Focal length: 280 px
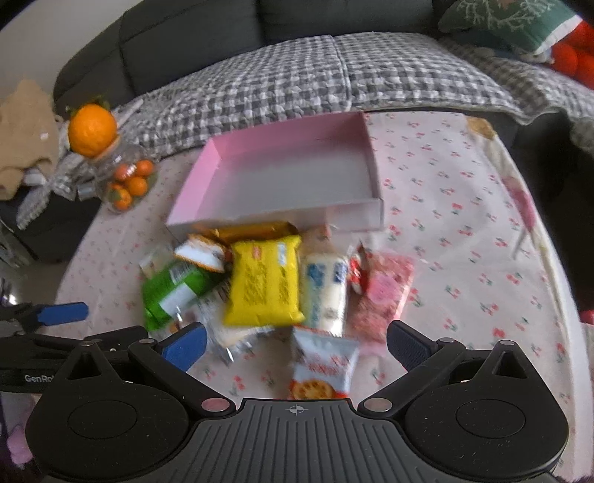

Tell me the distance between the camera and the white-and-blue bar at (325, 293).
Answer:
roughly 8.6 inches
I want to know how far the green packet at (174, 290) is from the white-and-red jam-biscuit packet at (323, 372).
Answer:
roughly 6.7 inches
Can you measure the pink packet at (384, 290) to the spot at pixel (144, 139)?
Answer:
roughly 21.9 inches
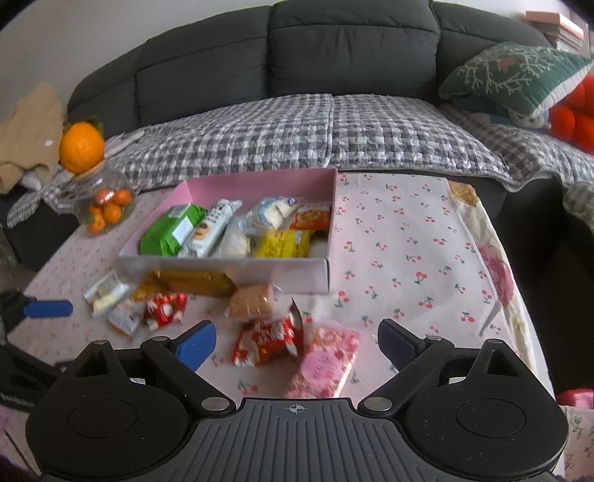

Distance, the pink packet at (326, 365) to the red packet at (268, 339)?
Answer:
roughly 2.0 inches
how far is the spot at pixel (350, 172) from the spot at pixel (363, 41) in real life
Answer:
roughly 23.8 inches
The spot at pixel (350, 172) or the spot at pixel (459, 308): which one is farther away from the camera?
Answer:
the spot at pixel (350, 172)
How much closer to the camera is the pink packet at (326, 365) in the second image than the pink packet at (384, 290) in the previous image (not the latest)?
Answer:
1.4 inches
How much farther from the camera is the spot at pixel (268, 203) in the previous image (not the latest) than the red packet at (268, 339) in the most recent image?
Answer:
5.9 inches
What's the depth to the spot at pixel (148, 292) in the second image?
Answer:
roughly 11.3 inches
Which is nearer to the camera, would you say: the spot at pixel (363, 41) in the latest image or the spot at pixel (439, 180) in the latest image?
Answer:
the spot at pixel (439, 180) in the latest image
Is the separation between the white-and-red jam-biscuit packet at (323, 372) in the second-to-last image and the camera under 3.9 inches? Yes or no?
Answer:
no
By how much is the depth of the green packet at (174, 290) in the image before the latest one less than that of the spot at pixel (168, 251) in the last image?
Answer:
1.8 inches
